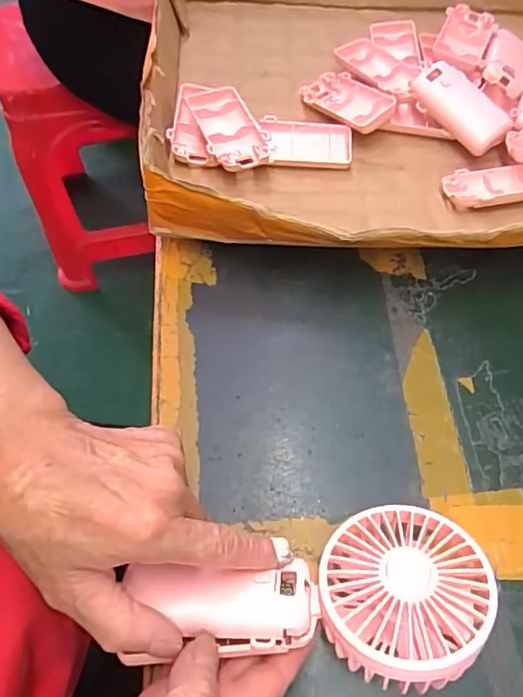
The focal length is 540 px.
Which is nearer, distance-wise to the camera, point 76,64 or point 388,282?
point 388,282

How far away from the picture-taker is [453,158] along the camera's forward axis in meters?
0.472

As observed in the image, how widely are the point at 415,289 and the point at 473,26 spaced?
310 mm

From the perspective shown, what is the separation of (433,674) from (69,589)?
0.165 meters

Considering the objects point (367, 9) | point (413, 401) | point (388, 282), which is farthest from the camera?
point (367, 9)

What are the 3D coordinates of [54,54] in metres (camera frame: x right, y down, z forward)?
(-0.286, -0.422, 0.841)

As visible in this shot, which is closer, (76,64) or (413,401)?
(413,401)

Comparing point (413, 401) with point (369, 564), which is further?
point (413, 401)

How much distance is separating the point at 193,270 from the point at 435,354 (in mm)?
195

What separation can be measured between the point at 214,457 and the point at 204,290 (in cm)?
13.4

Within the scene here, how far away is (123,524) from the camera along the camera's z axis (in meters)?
0.236

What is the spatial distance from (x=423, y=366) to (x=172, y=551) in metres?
0.221

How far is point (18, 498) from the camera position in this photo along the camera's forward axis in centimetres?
24.5

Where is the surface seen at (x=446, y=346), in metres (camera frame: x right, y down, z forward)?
(0.142, 0.000, 0.386)

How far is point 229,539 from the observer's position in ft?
0.848

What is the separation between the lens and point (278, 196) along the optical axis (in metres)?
0.455

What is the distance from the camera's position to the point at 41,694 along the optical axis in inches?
13.03

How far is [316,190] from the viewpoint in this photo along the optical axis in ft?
1.499

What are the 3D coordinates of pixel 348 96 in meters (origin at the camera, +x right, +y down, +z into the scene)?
(0.087, -0.234, 0.502)

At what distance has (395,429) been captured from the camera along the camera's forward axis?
1.166ft

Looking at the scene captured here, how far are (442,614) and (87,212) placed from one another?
1.443 meters

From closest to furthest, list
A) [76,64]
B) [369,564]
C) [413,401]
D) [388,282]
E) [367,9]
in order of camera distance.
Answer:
[369,564]
[413,401]
[388,282]
[367,9]
[76,64]

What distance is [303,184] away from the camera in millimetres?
463
